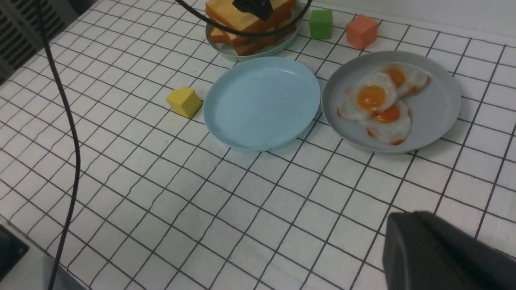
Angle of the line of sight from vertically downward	37 degrees
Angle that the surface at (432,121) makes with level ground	6 degrees
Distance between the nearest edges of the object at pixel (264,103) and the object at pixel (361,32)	94 millimeters
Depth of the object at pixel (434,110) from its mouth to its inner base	17 millimeters
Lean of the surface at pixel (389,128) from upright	85 degrees
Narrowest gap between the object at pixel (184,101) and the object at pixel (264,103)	15 millimeters
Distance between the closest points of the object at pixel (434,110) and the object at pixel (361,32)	31 millimeters
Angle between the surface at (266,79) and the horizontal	2 degrees
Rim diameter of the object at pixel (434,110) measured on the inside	170 millimeters
